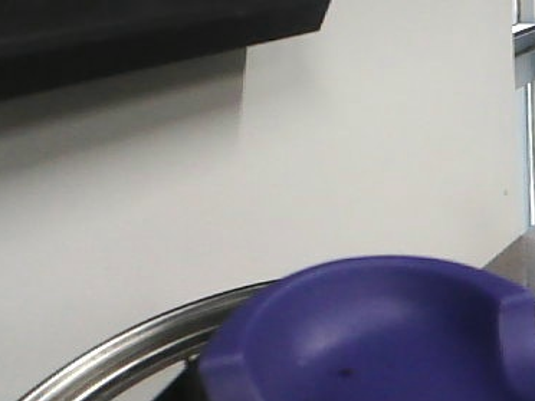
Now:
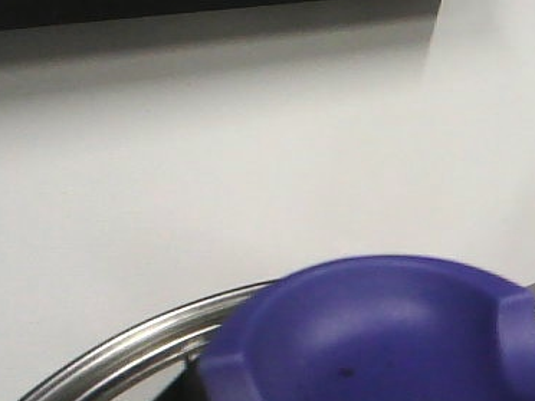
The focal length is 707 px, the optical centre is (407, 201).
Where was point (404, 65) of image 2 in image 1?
[215, 134]
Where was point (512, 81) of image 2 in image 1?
[336, 132]
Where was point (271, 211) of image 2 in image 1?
[68, 349]
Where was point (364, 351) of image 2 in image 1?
moved
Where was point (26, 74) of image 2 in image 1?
out of view
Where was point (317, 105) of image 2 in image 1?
[112, 201]
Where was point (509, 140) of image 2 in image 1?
[342, 197]
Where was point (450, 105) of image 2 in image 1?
[274, 171]
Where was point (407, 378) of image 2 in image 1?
moved
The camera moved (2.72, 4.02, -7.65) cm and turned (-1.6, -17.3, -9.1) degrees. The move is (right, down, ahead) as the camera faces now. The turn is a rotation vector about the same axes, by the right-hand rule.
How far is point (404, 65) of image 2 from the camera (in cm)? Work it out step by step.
Same point in image 1: (215, 134)
Lens distortion: small
Without the rotation = (215, 134) rotated by (1.6, 17.3, 9.1) degrees = (446, 104)
Disparity in x = 446 − 404 = 42 px
Pixels from centre = 446 − 407 = 39 px
Depth = (focal length × move right − pixels from centre × move ahead) / disparity = (707 × 2.72 − 39 × (-7.65)) / 42 = (1923.04 − (-298.35)) / 42 = 2221.39 / 42 = 52.9 cm
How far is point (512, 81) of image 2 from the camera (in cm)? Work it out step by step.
Same point in image 1: (336, 132)
Lens distortion: small
Without the rotation = (336, 132) rotated by (1.6, 17.3, 9.1) degrees = (565, 117)
Disparity in x = 565 − 512 = 53 px
Pixels from centre = 565 − 407 = 158 px
Depth = (focal length × move right − pixels from centre × move ahead) / disparity = (707 × 2.72 − 158 × (-7.65)) / 53 = (1923.04 − (-1208.7)) / 53 = 3131.74 / 53 = 59.1 cm
